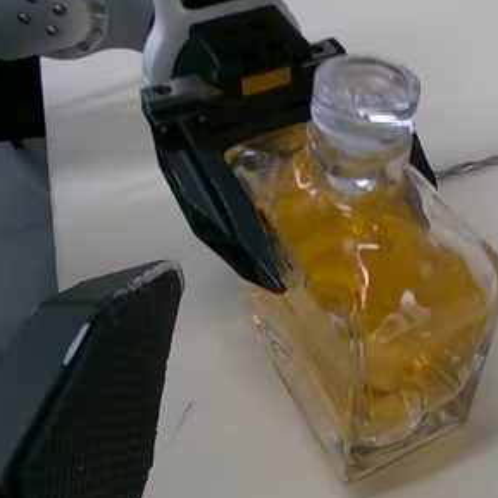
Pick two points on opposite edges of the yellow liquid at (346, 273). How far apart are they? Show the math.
Actual size ≈ 9.2 cm
Edge pixels: (272, 179), (447, 401)
Size in the image = √((447 − 272)² + (401 − 179)²) = 283 px
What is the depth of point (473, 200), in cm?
34.0
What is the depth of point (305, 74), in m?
0.251
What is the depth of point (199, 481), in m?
0.248
